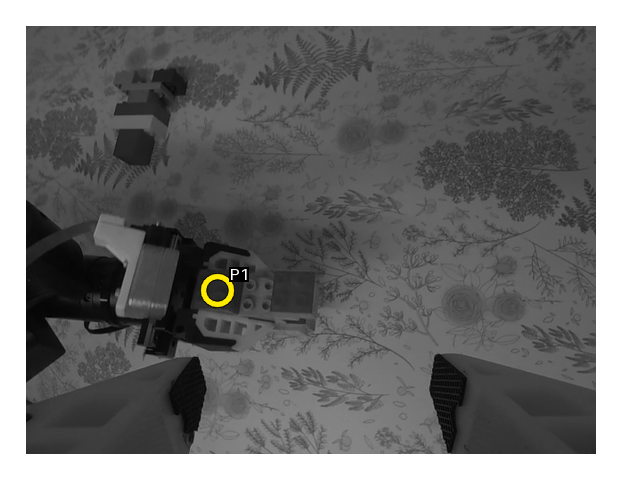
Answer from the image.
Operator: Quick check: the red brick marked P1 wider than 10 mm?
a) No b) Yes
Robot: b)
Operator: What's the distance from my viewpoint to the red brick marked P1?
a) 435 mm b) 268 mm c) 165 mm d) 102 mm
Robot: b)
